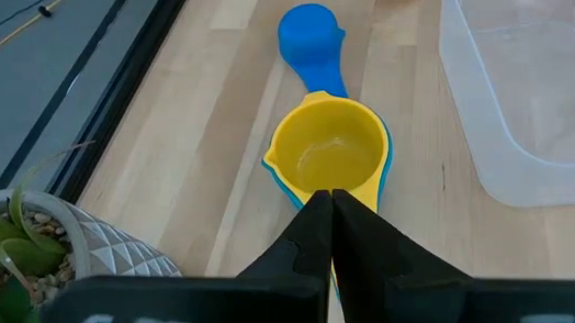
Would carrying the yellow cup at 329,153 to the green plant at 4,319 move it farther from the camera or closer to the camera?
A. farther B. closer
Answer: B
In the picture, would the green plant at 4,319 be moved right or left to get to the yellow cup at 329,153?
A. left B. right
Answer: B
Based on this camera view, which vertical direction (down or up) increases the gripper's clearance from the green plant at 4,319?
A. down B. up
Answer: B
